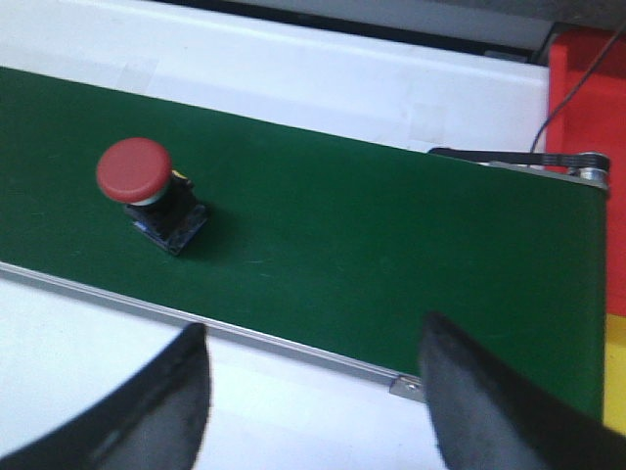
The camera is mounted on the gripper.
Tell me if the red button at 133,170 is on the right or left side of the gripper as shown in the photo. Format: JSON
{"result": "left"}
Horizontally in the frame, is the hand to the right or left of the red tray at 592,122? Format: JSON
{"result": "left"}
